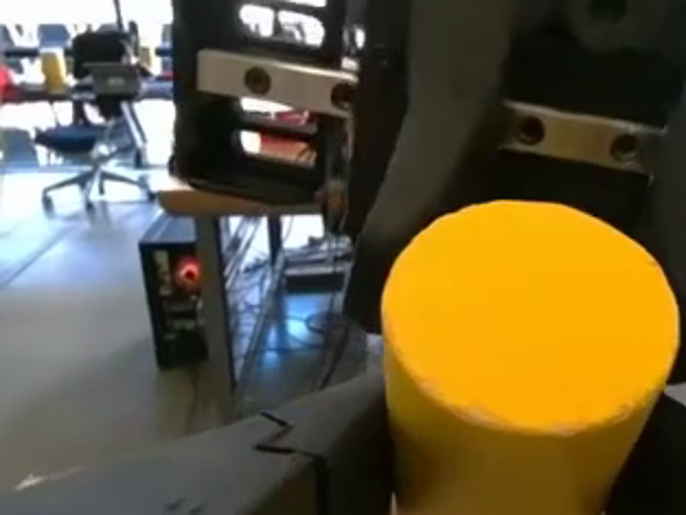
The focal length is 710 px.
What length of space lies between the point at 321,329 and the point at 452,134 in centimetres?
263.5

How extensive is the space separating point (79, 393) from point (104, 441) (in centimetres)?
34.3

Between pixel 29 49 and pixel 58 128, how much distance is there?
1.682 feet

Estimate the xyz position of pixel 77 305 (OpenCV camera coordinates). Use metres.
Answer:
(-1.140, 0.215, 3.237)

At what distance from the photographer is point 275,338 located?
2.701 meters

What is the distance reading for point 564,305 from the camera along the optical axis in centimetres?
7.6

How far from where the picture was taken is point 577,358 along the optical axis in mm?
73

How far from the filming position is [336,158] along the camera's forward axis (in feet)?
0.580

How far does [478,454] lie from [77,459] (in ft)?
7.594

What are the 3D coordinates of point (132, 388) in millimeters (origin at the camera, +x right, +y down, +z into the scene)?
(-719, 460, 2544)

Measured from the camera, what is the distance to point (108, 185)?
4647 millimetres

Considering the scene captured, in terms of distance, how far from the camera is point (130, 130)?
442.8 cm

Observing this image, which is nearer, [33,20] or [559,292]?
[559,292]

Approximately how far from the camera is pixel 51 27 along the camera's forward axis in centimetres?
422.0

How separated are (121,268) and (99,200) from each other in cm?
128.1

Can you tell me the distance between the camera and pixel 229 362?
2.064 m

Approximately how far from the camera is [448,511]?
89 mm

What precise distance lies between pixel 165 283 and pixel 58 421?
563 millimetres

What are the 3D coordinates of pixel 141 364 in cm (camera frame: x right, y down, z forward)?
(-72.9, 39.8, 269.6)

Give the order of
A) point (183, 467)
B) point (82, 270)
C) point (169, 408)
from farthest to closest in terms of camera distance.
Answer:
point (82, 270) → point (169, 408) → point (183, 467)

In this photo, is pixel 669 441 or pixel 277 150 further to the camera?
pixel 277 150

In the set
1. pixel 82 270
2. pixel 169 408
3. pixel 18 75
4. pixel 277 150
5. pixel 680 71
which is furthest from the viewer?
pixel 18 75
